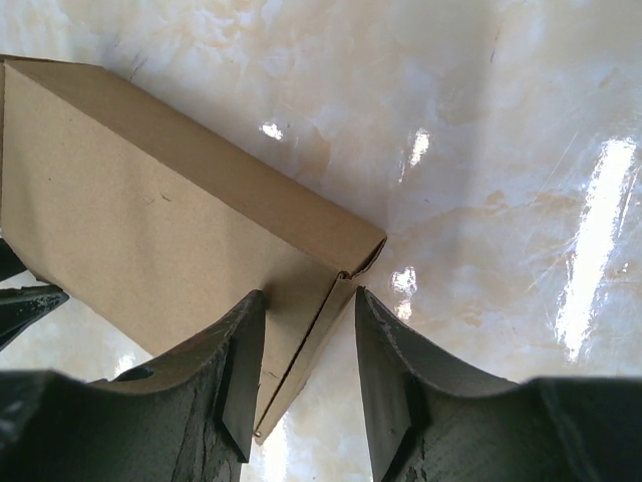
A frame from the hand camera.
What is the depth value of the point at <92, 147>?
15.9 centimeters
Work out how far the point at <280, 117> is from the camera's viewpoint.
18.0 centimeters
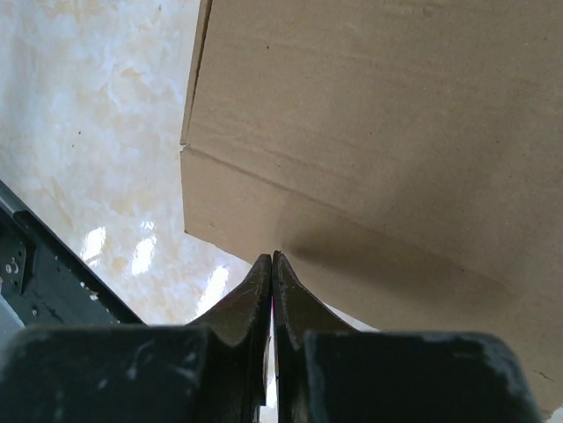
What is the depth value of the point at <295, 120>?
13.3 centimeters
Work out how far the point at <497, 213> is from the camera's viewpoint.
10.5 centimeters
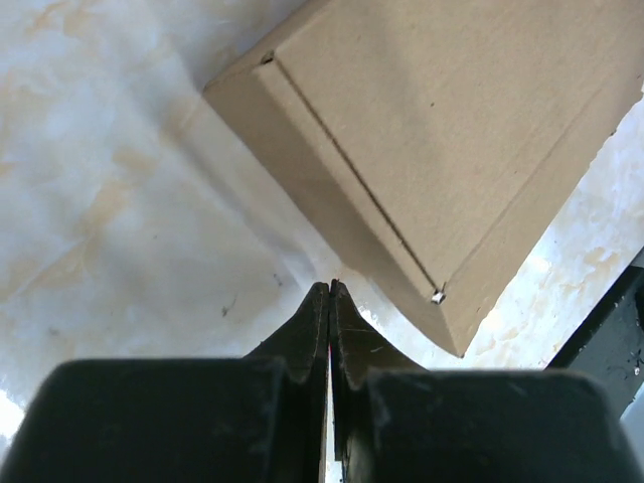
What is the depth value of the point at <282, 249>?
15.6 centimeters
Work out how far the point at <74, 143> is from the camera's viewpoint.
11.5 centimeters
